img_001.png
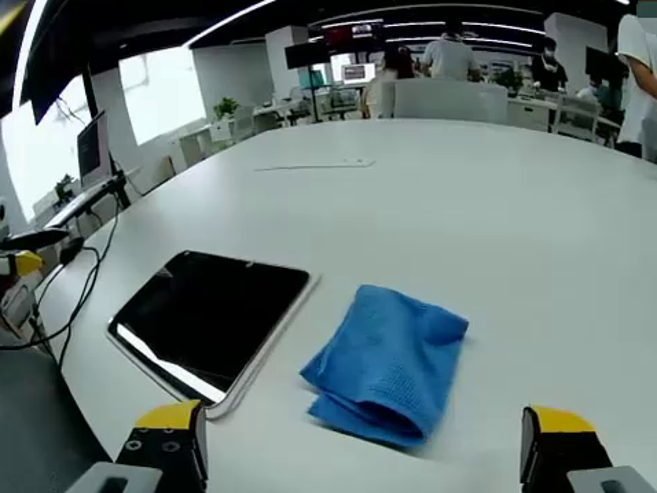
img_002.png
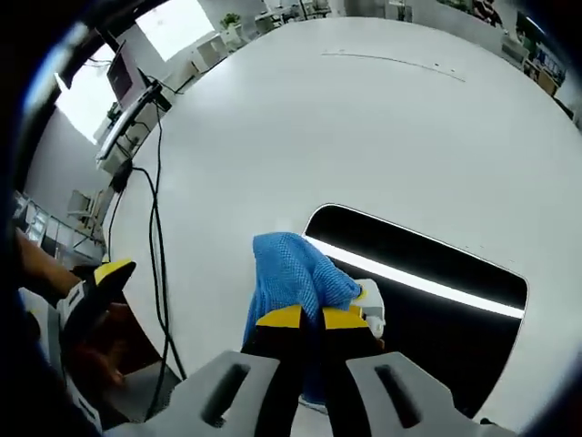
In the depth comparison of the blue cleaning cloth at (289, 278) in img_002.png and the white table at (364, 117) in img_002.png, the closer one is the blue cleaning cloth.
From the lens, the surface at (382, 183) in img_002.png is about sixteen centimetres away.
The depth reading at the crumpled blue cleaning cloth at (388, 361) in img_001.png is sixteen centimetres.
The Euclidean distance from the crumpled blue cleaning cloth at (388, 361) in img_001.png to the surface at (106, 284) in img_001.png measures forty-five centimetres.
